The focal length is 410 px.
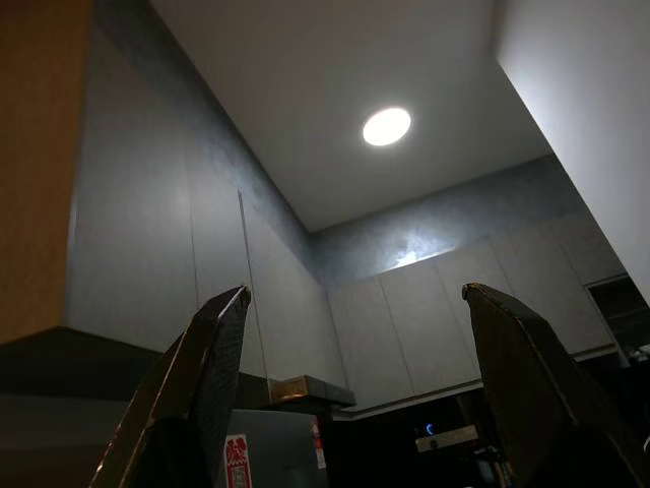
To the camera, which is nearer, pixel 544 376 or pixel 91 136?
pixel 544 376

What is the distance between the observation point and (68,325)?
746 millimetres

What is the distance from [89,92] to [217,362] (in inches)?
44.43

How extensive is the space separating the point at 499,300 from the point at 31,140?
112.5 centimetres

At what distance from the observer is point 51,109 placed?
0.970m

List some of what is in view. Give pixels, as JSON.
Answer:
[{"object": "round ceiling light", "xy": [386, 126]}]

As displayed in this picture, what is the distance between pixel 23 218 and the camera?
0.847 metres

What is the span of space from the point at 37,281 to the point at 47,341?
114 millimetres

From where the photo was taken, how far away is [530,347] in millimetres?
80

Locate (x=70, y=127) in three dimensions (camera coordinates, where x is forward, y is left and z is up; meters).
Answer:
(0.925, 0.573, 0.250)

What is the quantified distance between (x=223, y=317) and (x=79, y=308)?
830 millimetres

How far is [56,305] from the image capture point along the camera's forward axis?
2.426 ft

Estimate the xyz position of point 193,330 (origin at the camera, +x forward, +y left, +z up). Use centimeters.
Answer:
(8.6, 2.7, -1.9)

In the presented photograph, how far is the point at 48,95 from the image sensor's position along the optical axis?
996 mm

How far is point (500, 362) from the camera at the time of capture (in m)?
0.092

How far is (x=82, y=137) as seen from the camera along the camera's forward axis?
3.019 ft

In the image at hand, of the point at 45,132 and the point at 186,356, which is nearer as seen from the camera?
the point at 186,356
